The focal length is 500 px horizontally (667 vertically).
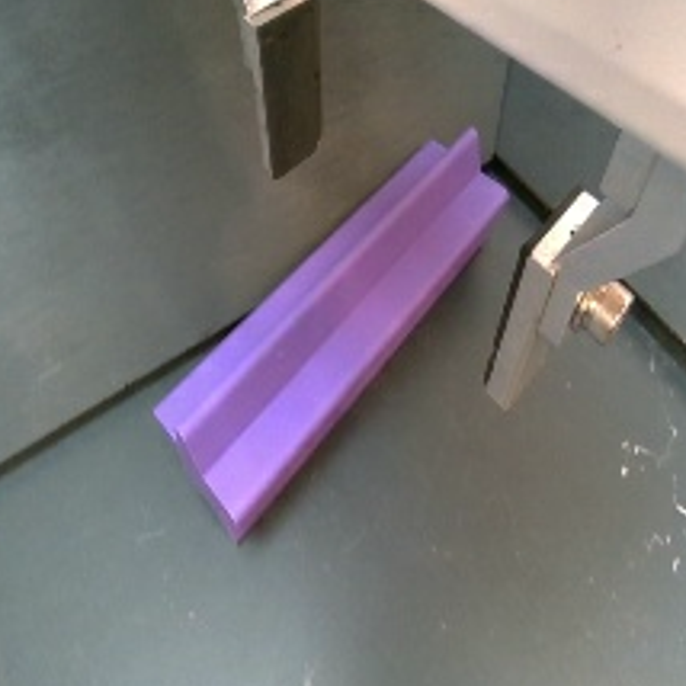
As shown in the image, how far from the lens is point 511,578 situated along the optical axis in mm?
163

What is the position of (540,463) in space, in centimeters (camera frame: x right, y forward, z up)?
(7.3, 18.2, -3.3)

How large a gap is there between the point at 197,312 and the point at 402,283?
8.2cm

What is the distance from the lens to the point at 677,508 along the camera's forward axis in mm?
173

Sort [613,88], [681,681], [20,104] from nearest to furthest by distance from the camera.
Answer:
1. [613,88]
2. [681,681]
3. [20,104]

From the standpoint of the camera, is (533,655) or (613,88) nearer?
(613,88)

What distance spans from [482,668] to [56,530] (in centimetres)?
14.6

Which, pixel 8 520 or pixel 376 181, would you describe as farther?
pixel 376 181

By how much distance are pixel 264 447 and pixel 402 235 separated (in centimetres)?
8.1

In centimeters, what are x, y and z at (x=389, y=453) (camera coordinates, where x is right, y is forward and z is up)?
(1.7, 18.6, -3.1)

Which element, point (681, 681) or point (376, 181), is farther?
point (376, 181)

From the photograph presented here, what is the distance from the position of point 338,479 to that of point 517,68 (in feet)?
0.59

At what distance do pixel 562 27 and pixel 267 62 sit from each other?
9.6cm

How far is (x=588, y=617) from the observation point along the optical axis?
0.514ft

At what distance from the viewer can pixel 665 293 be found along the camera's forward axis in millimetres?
202

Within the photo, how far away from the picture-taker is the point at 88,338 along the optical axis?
0.19 meters

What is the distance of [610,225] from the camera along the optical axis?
91mm

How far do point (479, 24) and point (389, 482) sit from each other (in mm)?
129

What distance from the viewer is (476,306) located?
0.22 m

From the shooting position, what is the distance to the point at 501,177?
0.26m

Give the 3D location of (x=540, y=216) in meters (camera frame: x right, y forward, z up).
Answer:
(0.096, 0.242, 0.046)

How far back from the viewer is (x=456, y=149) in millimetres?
205

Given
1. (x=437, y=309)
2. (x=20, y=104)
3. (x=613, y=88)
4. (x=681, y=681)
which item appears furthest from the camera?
(x=437, y=309)
